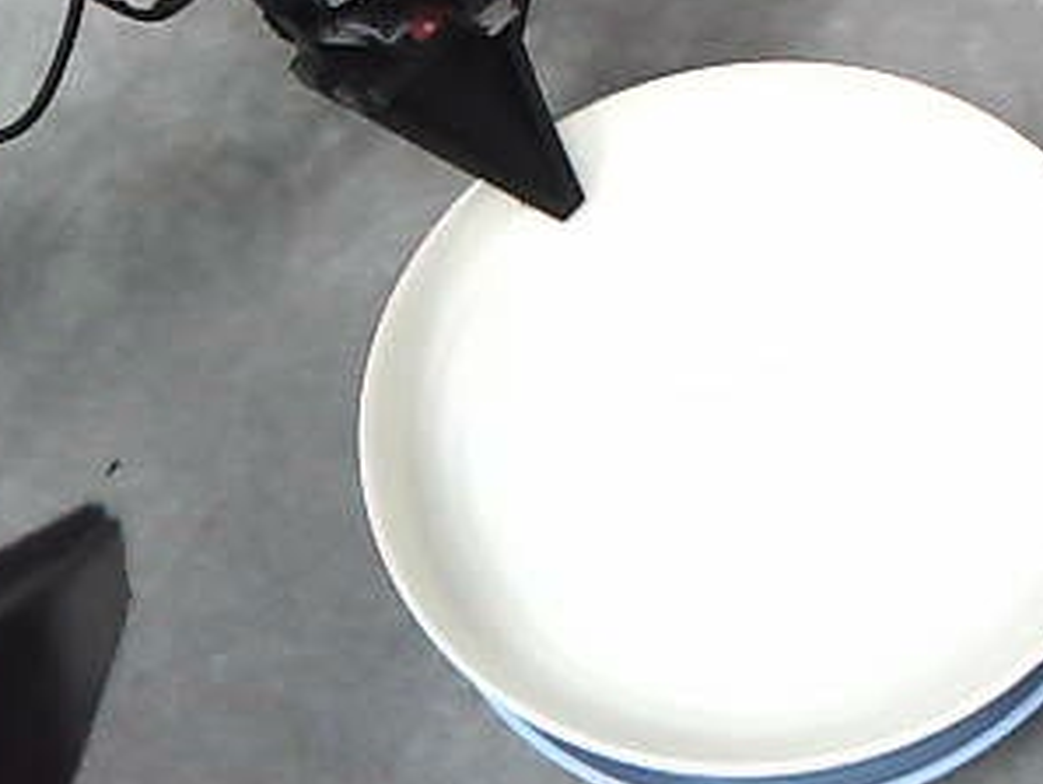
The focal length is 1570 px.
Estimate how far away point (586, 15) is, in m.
0.567
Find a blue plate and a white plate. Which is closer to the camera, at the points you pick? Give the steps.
Blue plate: pixel (747, 775), depth ≈ 35.9 cm
White plate: pixel (764, 428), depth ≈ 42.8 cm
Comparison: 35.9 < 42.8
Answer: blue plate
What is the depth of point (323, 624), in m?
0.440
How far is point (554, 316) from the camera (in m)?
0.454
